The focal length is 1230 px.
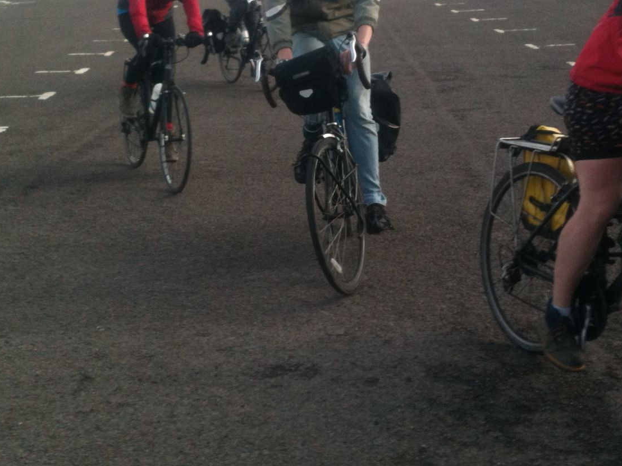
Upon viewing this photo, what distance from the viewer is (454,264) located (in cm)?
652

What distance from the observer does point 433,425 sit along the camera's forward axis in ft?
14.3

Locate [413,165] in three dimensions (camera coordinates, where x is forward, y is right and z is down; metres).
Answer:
(9.37, 0.78, -0.51)

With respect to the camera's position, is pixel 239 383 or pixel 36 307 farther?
pixel 36 307

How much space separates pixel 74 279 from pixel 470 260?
2.10 meters

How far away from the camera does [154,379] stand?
493 cm

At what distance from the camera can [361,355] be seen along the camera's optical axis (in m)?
5.16

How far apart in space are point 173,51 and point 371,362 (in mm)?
4561

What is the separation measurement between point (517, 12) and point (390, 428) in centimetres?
2342

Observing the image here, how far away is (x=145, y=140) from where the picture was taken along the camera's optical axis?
9225 millimetres

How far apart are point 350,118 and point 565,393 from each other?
8.58 feet

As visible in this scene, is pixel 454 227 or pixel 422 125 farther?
pixel 422 125

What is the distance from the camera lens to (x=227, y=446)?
167 inches

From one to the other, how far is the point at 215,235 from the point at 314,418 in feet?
10.1

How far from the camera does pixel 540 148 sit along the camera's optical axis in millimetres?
4804

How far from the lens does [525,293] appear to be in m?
5.21

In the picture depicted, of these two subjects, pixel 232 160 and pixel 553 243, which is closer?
pixel 553 243

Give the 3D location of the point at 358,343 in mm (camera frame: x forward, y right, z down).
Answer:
(5324, 203, 472)

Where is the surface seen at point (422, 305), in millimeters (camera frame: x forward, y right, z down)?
(5827, 523, 339)

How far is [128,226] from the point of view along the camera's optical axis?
304 inches

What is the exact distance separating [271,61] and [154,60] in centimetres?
557

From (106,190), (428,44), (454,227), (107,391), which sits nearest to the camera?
(107,391)

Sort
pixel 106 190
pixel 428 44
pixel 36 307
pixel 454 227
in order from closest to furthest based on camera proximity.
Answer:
pixel 36 307 → pixel 454 227 → pixel 106 190 → pixel 428 44
